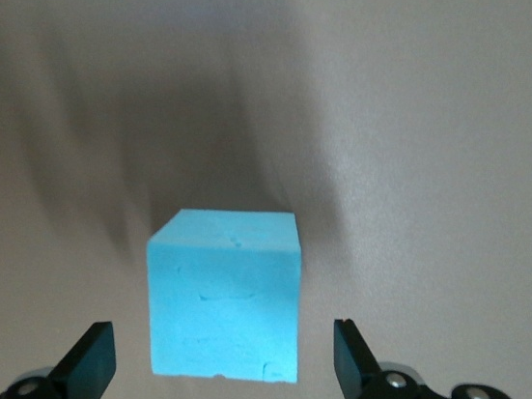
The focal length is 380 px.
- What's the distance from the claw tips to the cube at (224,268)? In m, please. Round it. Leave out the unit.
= 0.04
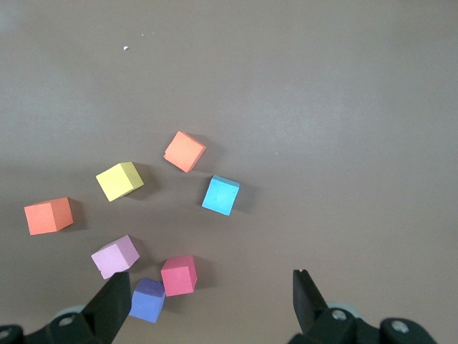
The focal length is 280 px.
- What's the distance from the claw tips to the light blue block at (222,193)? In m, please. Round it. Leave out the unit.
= 0.39
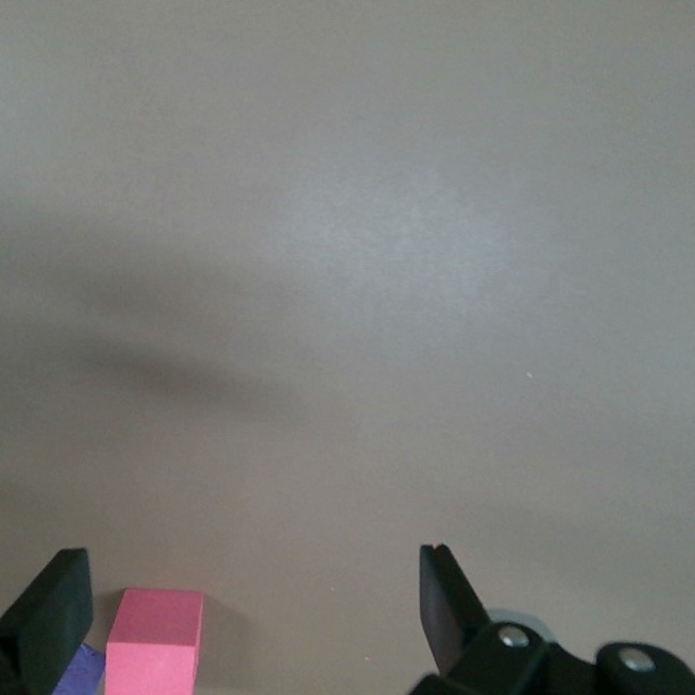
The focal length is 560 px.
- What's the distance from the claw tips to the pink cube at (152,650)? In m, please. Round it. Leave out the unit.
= 0.26
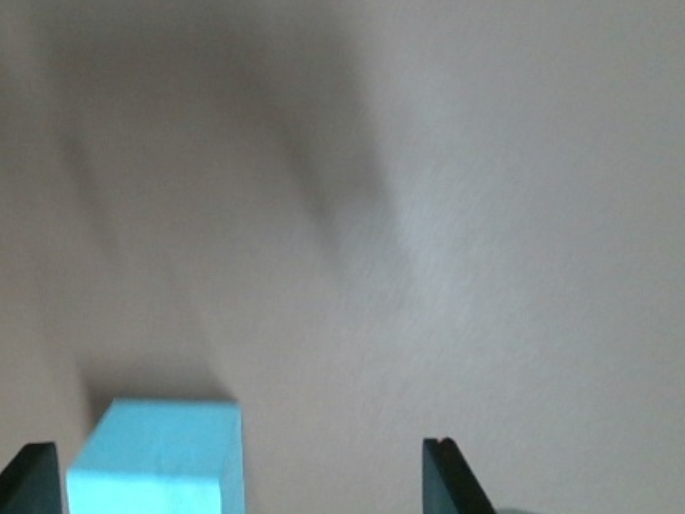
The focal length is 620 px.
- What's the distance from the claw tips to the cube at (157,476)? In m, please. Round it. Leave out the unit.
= 0.09
